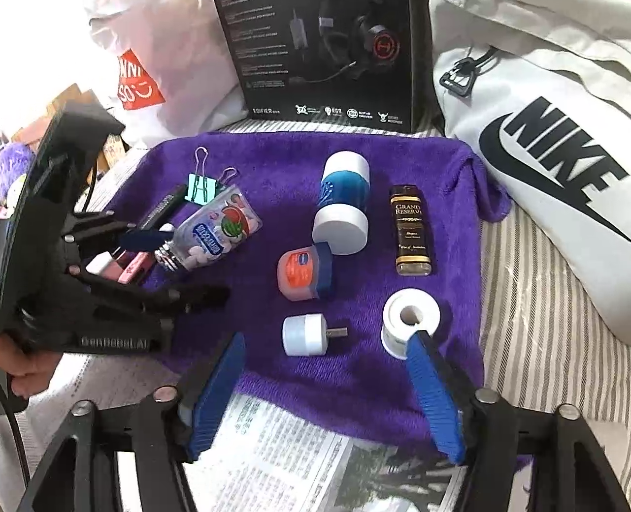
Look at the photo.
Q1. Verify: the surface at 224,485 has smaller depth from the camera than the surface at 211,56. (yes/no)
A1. yes

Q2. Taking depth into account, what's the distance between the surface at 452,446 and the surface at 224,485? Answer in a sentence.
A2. Going straight from the surface at 452,446 to the surface at 224,485 covers 139 millimeters.

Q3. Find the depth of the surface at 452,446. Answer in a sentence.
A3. In this image, the depth of the surface at 452,446 is roughly 62 millimeters.

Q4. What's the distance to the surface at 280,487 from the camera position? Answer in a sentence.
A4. The surface at 280,487 has a depth from the camera of 128 millimeters.

